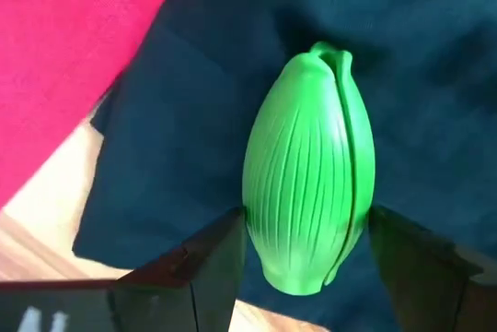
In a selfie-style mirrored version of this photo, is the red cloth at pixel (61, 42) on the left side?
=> No
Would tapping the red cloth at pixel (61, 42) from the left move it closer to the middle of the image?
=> Yes
